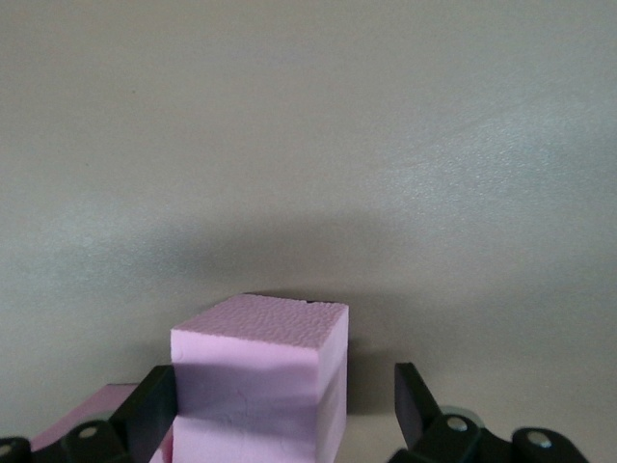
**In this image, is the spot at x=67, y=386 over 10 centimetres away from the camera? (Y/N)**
Y

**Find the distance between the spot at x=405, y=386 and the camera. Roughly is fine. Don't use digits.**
Thirteen centimetres

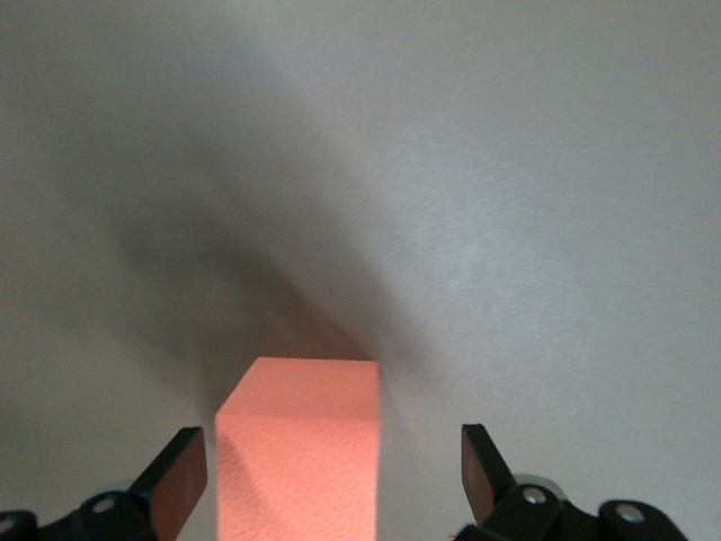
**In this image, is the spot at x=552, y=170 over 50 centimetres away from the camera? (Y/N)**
N

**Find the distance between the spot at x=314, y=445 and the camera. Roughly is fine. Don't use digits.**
Fifteen centimetres

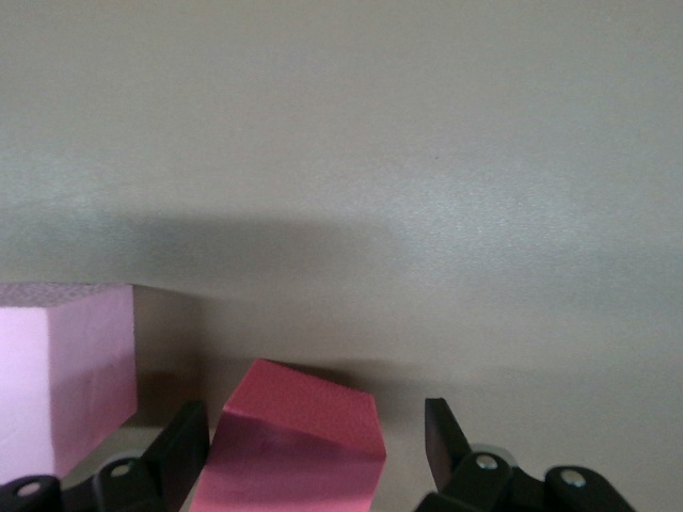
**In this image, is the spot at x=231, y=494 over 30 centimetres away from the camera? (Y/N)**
N

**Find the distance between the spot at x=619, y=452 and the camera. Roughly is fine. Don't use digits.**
Twenty-one centimetres

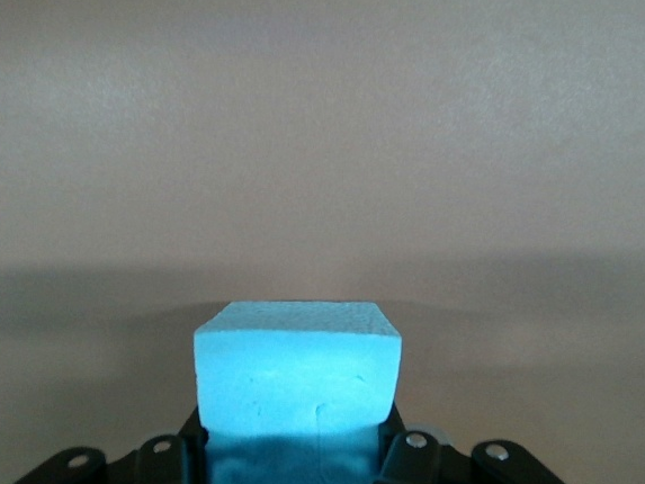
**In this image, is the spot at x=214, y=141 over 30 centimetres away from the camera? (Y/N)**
N

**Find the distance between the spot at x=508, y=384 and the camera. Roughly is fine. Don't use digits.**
Twenty-two centimetres

